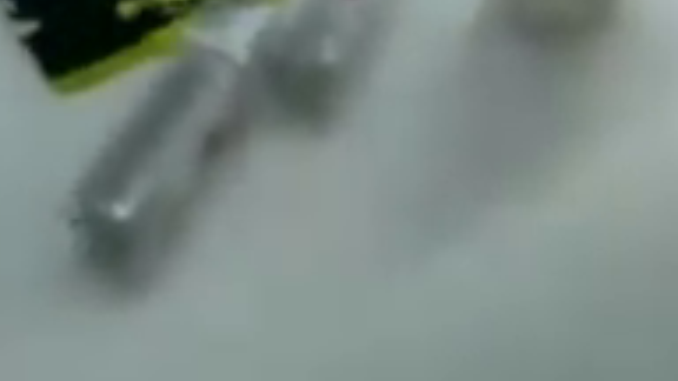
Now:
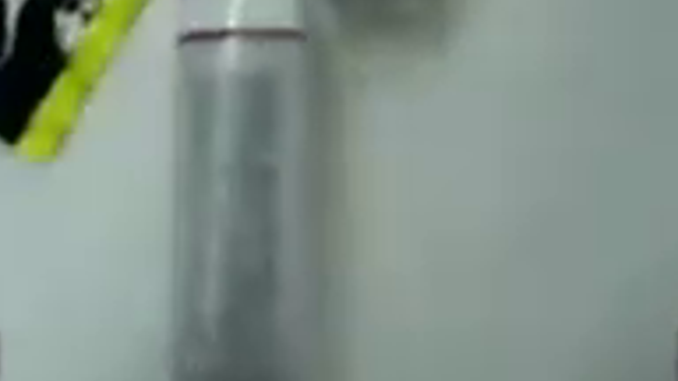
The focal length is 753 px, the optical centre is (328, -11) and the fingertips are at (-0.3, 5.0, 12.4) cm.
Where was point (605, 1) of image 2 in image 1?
[435, 151]
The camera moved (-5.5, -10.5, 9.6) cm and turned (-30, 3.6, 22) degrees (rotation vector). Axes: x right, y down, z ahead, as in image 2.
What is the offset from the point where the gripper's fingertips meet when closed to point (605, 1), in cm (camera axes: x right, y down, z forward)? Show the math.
Same point in image 1: (435, 151)
Lens distortion: small
Without the rotation = (435, 151) rotated by (30, -3.6, -22) degrees = (367, -289)
Shift in y = -289 - 1 = -290 px
Pixels from centre = -289 - (-11) = -278 px
Depth = (focal length · move down - pixels from centre · move ahead) / shift = (753 · (-10.5) - (-278) · 9.6) / (-290) = (-7906.5 - (-2668.8)) / (-290) = -5237.7 / (-290) = 18.1 cm
Right of the camera ≈ 7.0 cm
Down from the camera ≈ 0.3 cm
Offset = (right, down, depth) - fingertips = (7.0, 0.3, 18.1) - (-0.3, 5.0, 12.4) = (7.3, -4.7, 5.7) cm
If I closed now, would that point be between the fingertips? no
